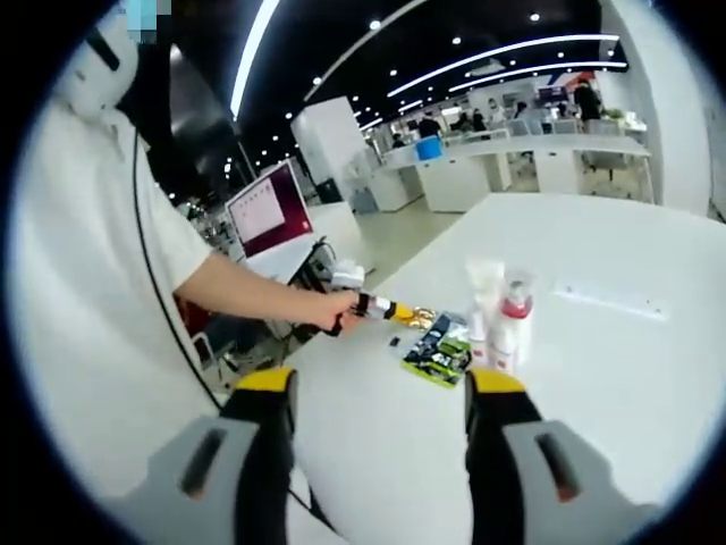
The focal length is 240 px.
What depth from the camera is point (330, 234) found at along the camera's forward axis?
2187 mm

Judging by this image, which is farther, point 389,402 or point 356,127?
point 356,127

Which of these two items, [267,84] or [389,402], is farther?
[267,84]

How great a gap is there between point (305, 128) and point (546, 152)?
4.440 metres

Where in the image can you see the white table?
[590, 374]

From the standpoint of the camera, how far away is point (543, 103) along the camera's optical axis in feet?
9.716

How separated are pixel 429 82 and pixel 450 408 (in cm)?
665.5

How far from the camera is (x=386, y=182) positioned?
156.23 inches

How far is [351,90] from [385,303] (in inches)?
219.31

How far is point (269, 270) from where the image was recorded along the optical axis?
2.252 feet

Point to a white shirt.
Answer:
(102, 284)

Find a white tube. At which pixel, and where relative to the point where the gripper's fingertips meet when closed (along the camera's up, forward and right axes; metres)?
(486,290), offset (0.024, 0.168, 0.135)

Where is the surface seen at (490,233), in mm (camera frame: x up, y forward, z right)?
(113, 738, 384)

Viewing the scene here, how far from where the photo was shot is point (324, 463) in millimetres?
299

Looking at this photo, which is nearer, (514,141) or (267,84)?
(514,141)

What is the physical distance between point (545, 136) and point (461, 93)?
3.500 meters

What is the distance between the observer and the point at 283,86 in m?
2.989

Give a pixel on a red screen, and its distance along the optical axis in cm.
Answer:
[270,207], 68.9 cm

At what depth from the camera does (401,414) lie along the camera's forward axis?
35.1 cm

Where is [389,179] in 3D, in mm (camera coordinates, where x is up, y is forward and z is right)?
(1520, 3976, 211)

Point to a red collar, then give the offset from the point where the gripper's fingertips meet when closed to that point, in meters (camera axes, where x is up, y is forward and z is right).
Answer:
[517,310], offset (-0.002, 0.140, 0.172)

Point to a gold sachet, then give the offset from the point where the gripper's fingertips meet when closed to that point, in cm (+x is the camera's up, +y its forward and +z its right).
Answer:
(422, 315), offset (-5.2, 38.5, 8.8)

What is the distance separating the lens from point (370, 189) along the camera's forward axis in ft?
14.274
